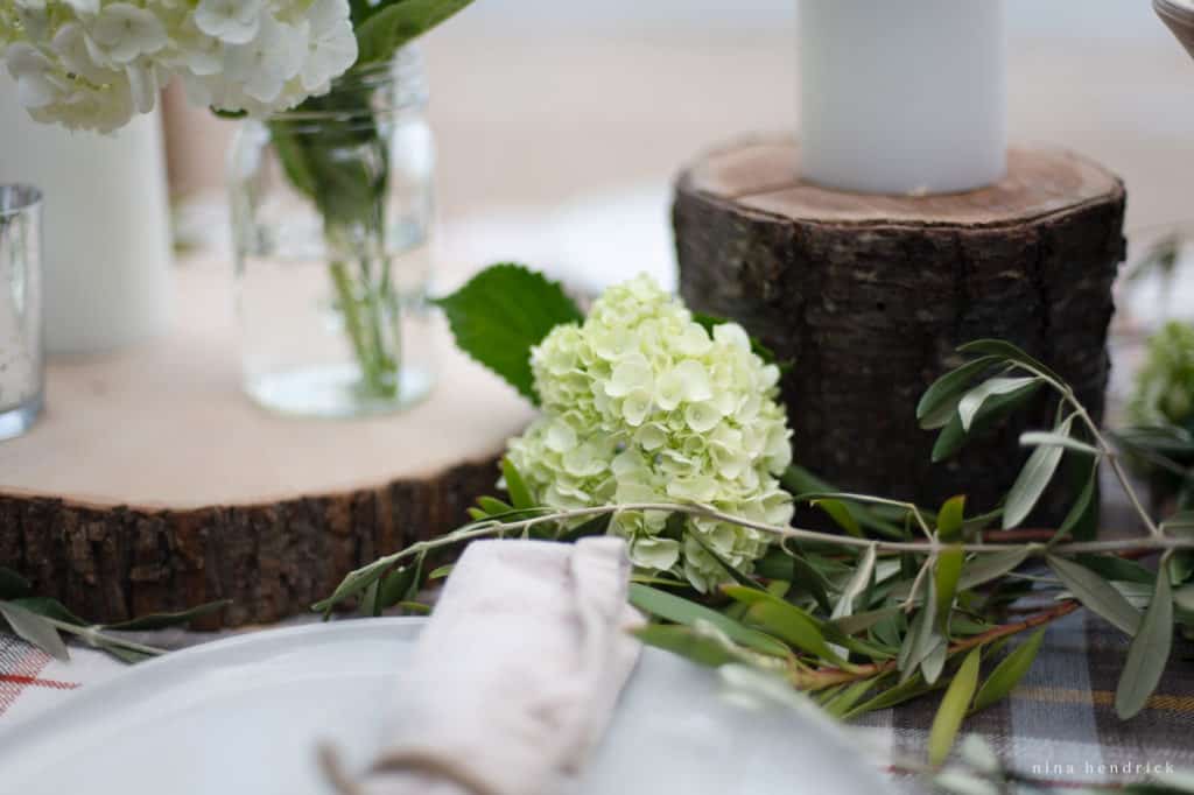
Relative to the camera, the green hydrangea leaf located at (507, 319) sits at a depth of 0.823 metres.
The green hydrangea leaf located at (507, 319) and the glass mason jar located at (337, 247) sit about 0.103 metres from each other.
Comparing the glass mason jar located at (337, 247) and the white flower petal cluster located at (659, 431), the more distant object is the glass mason jar.
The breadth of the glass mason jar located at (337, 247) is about 0.091 metres.
